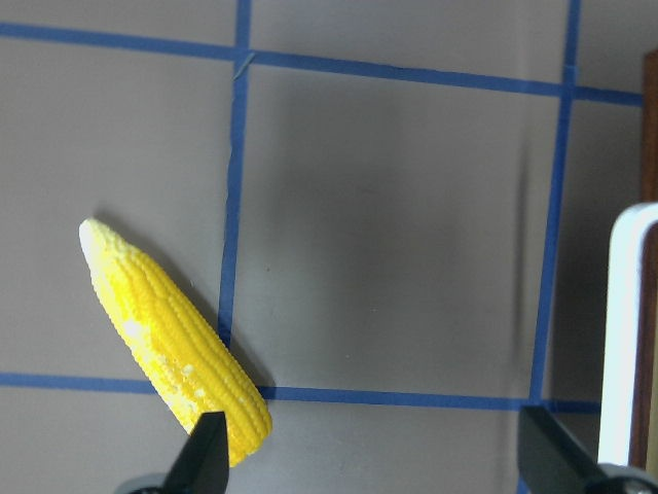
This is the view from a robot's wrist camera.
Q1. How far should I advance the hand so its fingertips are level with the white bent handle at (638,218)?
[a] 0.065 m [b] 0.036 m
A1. a

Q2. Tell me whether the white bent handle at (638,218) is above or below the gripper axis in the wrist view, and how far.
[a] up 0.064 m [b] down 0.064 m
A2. a

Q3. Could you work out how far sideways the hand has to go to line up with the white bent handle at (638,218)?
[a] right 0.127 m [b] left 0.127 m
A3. a

